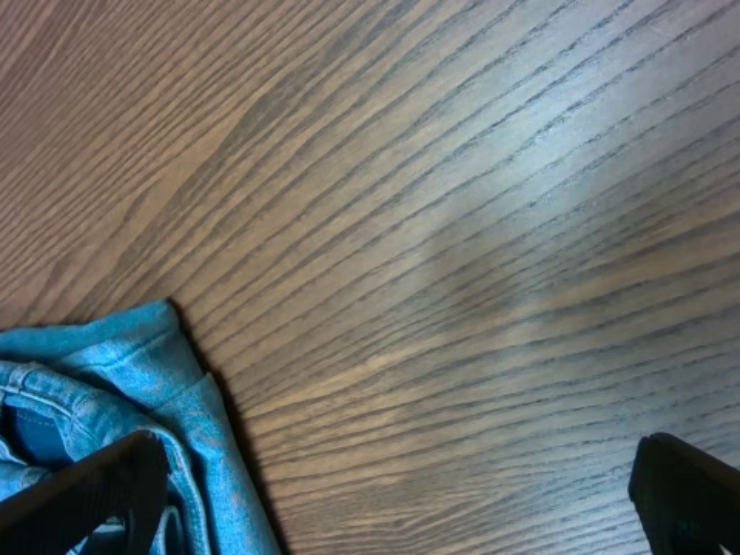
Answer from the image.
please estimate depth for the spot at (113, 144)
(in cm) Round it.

~25 centimetres

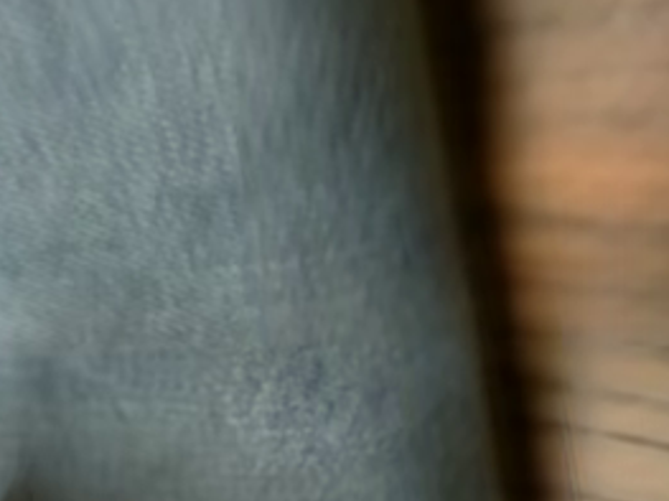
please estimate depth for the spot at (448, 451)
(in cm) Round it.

~10 centimetres

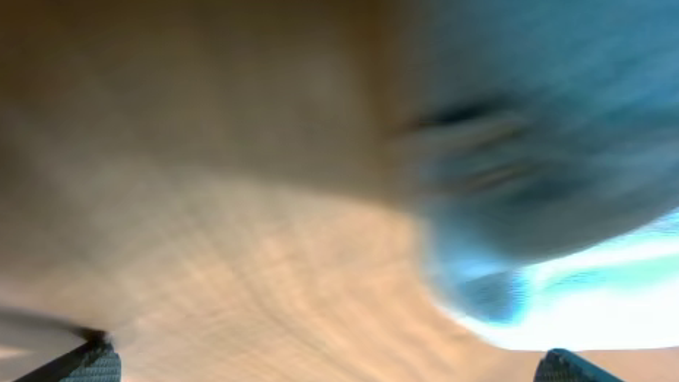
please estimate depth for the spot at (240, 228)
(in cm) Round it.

~8 centimetres

